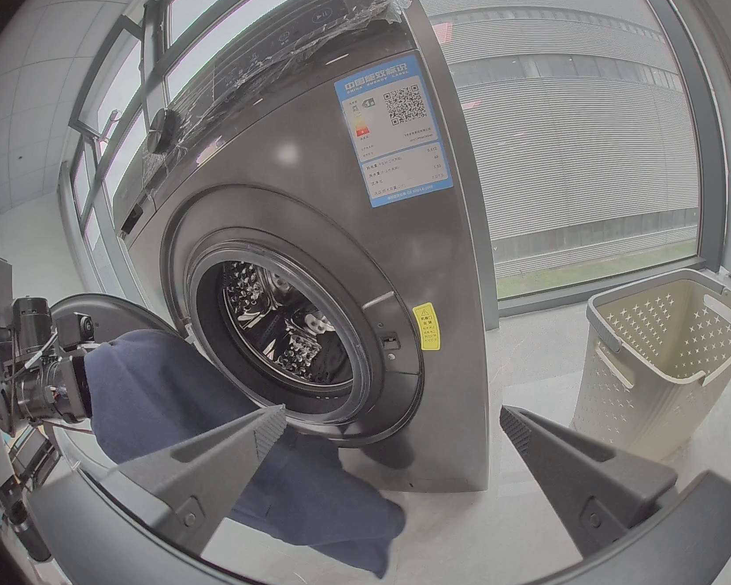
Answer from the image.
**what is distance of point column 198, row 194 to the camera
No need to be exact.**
23 centimeters

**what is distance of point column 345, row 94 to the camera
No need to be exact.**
15 centimeters

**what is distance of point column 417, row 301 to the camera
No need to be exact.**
21 centimeters

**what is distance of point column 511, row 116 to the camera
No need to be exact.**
59 centimeters

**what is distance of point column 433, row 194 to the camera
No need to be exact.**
17 centimeters

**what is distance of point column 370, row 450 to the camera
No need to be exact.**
36 centimeters

